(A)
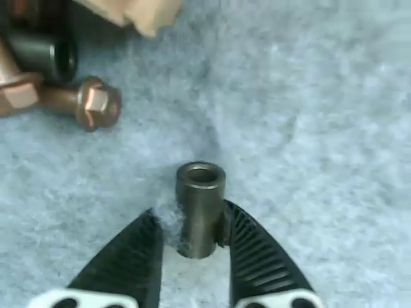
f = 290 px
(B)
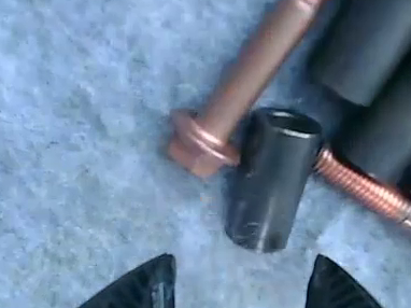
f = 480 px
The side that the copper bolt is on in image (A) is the left.
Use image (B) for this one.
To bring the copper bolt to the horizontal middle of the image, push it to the left.
